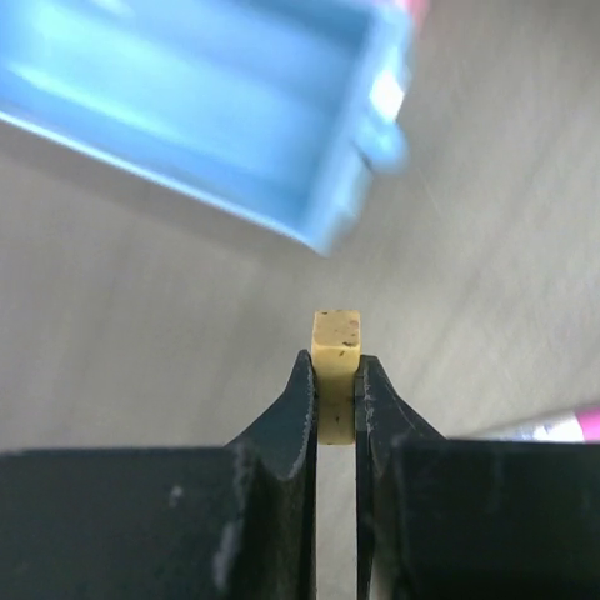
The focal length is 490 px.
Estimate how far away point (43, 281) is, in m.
0.25
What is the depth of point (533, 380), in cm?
23.9
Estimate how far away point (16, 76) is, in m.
0.22
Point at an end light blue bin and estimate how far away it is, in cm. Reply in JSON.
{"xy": [256, 106], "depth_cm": 21.6}
